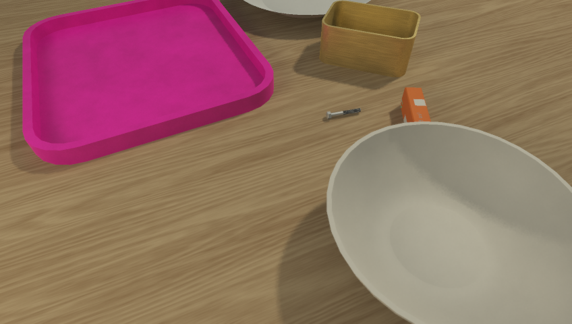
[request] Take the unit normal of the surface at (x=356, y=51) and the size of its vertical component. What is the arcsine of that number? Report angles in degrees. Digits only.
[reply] 0
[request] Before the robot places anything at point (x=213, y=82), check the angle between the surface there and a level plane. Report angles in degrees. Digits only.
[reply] 0
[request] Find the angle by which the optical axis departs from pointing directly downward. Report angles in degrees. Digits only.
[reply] 42
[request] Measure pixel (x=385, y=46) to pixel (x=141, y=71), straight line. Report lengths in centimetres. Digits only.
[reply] 24.9
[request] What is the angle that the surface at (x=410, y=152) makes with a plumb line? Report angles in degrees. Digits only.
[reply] 39
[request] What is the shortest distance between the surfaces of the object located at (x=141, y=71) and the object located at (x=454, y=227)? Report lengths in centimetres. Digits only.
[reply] 11.9
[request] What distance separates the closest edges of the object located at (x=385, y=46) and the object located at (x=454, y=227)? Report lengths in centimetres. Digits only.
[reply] 11.7
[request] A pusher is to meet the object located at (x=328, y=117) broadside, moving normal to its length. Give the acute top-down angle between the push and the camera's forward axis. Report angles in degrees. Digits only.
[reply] 14
